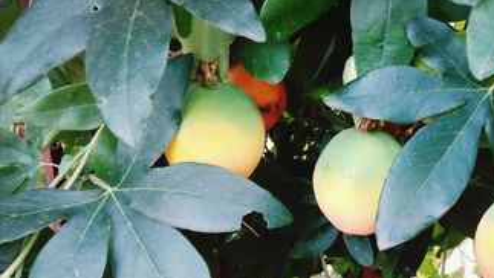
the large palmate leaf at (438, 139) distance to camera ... 58.7 cm
